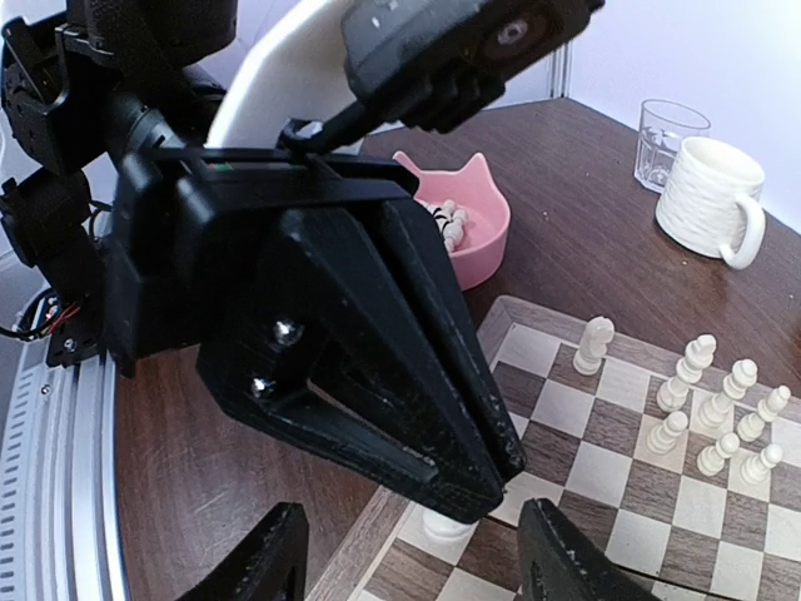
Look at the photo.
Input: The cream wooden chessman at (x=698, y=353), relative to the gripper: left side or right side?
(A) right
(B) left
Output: A
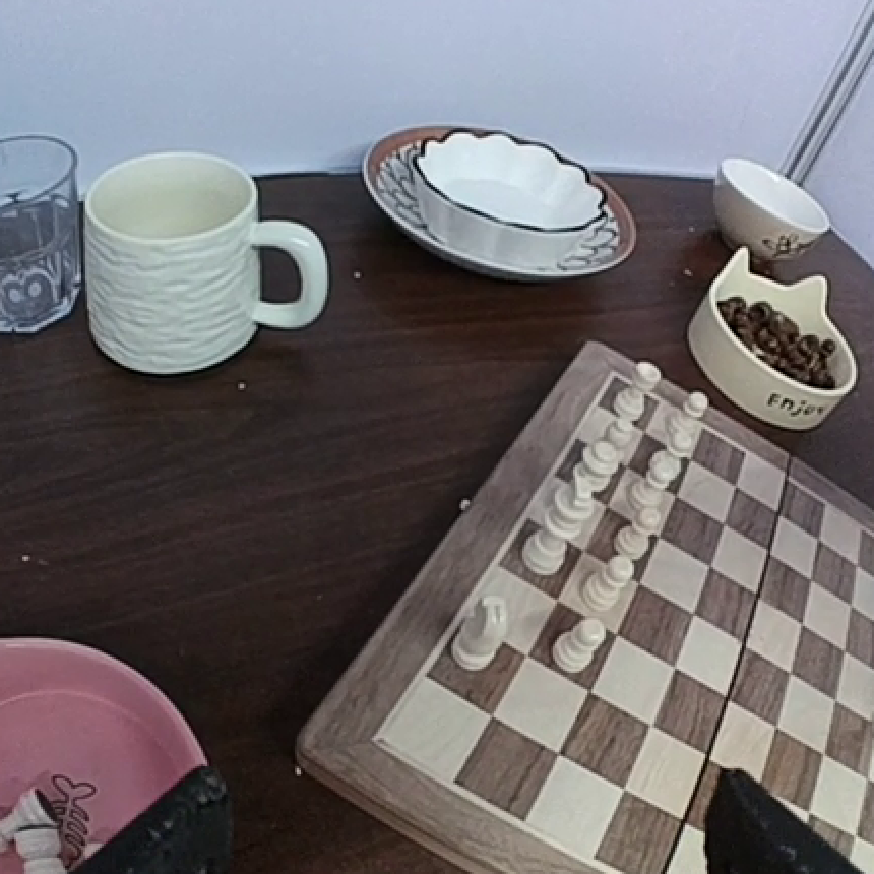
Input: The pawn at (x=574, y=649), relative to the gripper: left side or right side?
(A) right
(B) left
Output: A
